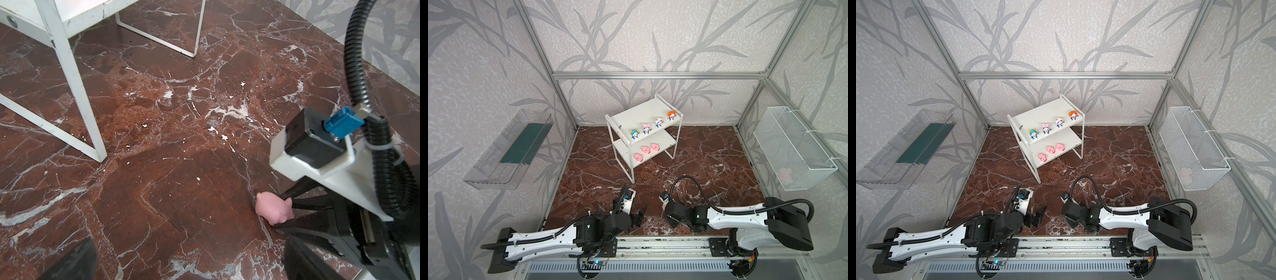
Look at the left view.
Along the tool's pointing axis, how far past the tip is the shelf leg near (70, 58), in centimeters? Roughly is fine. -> 10
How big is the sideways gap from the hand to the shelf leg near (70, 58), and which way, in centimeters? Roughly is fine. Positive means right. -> -9
